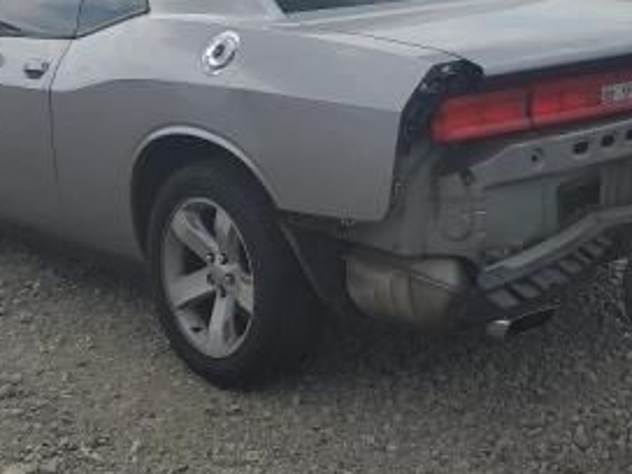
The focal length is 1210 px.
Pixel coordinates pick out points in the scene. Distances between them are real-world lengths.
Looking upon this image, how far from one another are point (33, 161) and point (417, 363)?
5.70ft

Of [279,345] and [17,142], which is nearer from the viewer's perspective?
[279,345]

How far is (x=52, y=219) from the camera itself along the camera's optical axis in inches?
191

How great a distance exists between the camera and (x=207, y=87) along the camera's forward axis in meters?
3.91

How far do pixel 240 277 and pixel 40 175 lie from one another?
1237 millimetres

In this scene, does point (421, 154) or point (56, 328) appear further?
point (56, 328)

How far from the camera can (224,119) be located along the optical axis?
12.7 feet

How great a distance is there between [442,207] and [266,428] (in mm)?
982

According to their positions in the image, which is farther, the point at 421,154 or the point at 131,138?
the point at 131,138

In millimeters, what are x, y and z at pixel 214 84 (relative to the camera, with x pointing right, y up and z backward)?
(-325, 491, -3886)

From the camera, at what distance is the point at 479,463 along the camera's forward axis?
359 centimetres

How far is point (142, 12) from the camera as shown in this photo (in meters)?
4.38

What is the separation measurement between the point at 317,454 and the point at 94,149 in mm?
1473

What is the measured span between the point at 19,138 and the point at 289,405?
66.2 inches

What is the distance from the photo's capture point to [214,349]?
4.12 m

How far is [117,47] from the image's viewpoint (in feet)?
14.3

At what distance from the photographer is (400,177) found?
3356 millimetres

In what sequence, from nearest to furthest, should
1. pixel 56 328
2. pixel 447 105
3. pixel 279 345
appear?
pixel 447 105, pixel 279 345, pixel 56 328

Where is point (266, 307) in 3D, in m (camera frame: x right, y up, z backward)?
(-0.16, -0.22, -3.85)

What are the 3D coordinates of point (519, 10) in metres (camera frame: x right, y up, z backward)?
(0.71, 0.79, -4.13)

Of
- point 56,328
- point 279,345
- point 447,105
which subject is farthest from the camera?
point 56,328

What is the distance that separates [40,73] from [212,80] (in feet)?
3.61

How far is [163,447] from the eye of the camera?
3843 millimetres
